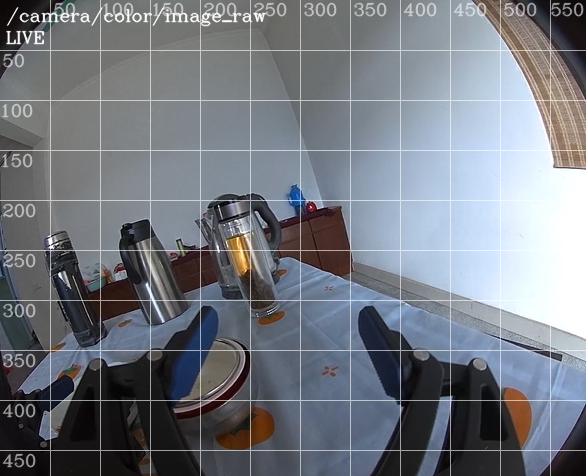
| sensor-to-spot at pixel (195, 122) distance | 2.25 m |
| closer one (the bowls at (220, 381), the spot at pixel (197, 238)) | the bowls at (220, 381) |
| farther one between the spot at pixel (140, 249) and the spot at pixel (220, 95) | the spot at pixel (220, 95) |
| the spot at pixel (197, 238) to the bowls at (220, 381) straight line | 2.49 m |
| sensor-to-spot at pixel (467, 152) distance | 0.87 m |
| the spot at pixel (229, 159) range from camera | 2.44 m |
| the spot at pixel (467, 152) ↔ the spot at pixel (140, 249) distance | 1.53 m |
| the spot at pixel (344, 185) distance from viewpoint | 2.22 m |
